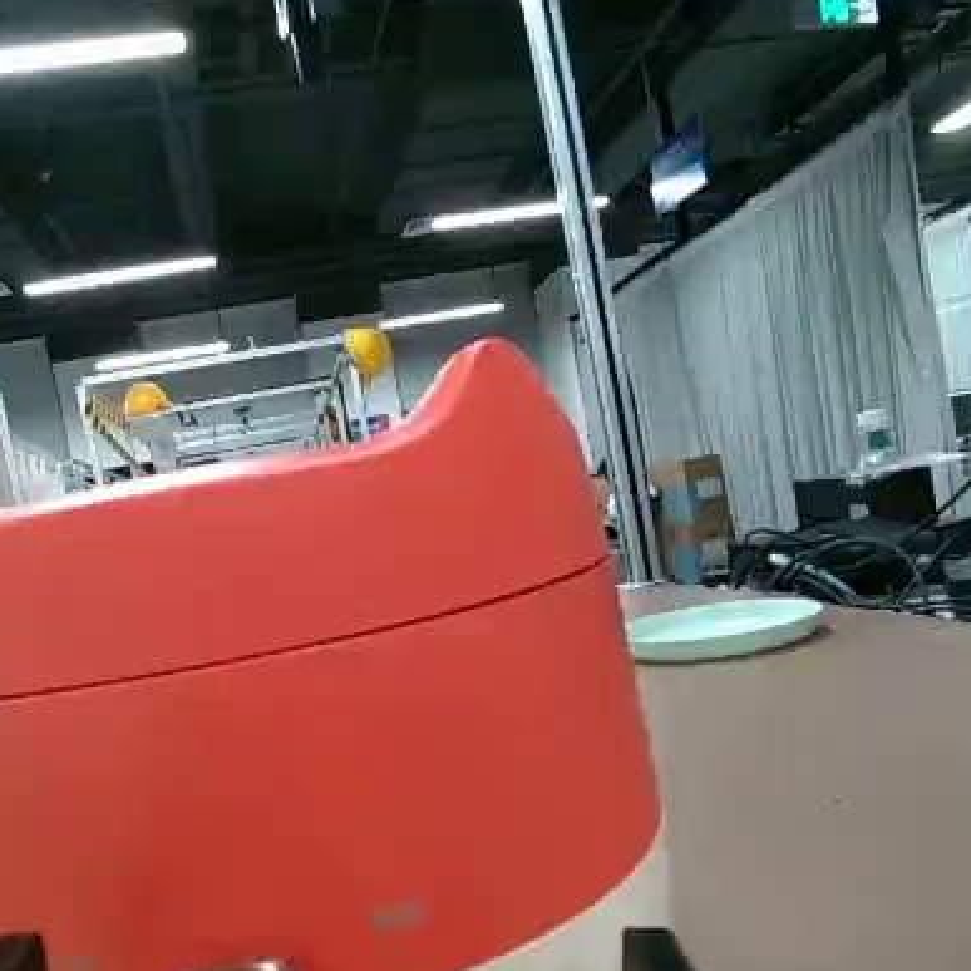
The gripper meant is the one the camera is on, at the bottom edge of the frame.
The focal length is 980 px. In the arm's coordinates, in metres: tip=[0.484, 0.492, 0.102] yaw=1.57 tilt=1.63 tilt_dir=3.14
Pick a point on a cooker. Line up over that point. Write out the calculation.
Cooker: pixel (322, 849)
Spot straight below the gripper: (343, 939)
Offset right in the image ≈ -0.002 m
Offset up in the image ≈ 0.006 m
Image right, in the arm's axes = (cos(yaw), sin(yaw)) = (cos(1.57), sin(1.57)) = (0.001, 1.000)
Image up, in the arm's axes = (-sin(yaw), cos(yaw)) = (-1.000, 0.001)
Move = offset right · image right + offset up · image up = -0.002 · (0.001, 1.000) + 0.006 · (-1.000, 0.001) = (-0.006, -0.002) m
Target = tip + move = (0.484, 0.492) + (-0.006, -0.002) = (0.478, 0.490) m
Distance to move = √((-0.006)² + (-0.002)²) = 0.006 m
Lined up already (within 0.02 m)? 0.006 < 0.02, so yes
